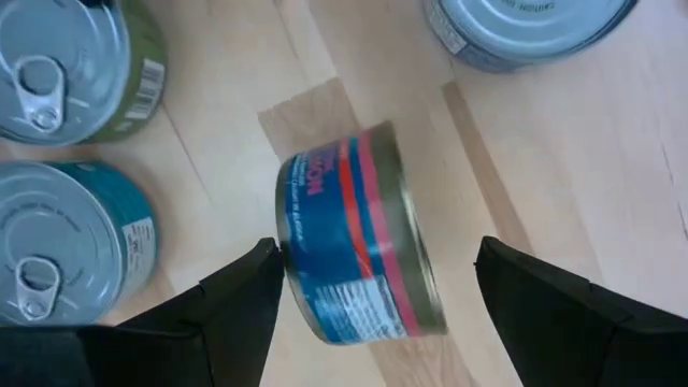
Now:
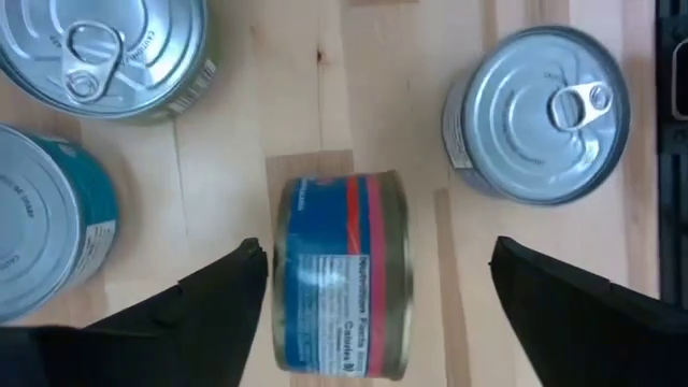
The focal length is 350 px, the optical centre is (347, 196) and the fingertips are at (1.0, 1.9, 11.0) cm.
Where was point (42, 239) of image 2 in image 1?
[93, 247]
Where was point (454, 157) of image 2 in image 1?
[447, 41]
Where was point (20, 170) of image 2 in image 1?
[56, 196]
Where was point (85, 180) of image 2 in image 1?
[108, 188]
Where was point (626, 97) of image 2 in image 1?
out of view
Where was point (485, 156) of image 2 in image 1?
[479, 26]
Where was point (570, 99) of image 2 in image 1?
out of view
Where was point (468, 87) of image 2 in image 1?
out of view
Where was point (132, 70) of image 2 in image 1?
[81, 91]
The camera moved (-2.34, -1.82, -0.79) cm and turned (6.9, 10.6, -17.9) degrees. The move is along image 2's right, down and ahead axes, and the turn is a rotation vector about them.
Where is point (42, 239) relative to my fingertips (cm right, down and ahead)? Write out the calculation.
Same point in image 1: (93, 247)
Lens distortion: small
Without the rotation = (93, 247) rotated by (-6.9, -10.6, 17.9) degrees = (-38, 195)
Shift in x = -38 − 42 = -80 px
Pixels from centre = -38 − 347 = -385 px
Depth = (focal length × move right − pixels from centre × move ahead) / shift = (350 × (-2.34) − (-385) × (-0.79)) / (-80) = (-819 − 304.15) / (-80) = -1123.15 / (-80) = 14.0 cm
Right of the camera ≈ -12.4 cm
Down from the camera ≈ 1.7 cm
From the fingertips = (right, down, depth) − fingertips = (-12.4, 1.7, 14.0) − (1.0, 1.9, 11.0) = (-13.4, -0.2, 3.0) cm
Between the fingers? no
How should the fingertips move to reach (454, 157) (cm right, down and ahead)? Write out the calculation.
Same point in image 1: (447, 41)
Lens distortion: small
Without the rotation = (447, 41) rotated by (-6.9, -10.6, 17.9) degrees = (411, 119)
Shift in x = 411 − 454 = -43 px
Pixels from centre = 411 − 347 = 64 px
Depth = (focal length × move right − pixels from centre × move ahead) / shift = (350 × (-2.34) − 64 × (-0.79)) / (-43) = (-819 − (-50.56)) / (-43) = -768.44 / (-43) = 17.9 cm
Right of the camera = (x − centre x) × depth / focal length = (454 − 347) × 17.9 / 350 = 5.5 cm
Down from the camera = (y − centre y) × depth / focal length = (157 − 196) × 17.9 / 350 = -2.0 cm
From the fingertips = (right, down, depth) − fingertips = (5.5, -2.0, 17.9) − (1.0, 1.9, 11.0) = (4.5, -3.9, 6.9) cm
Between the fingers? no
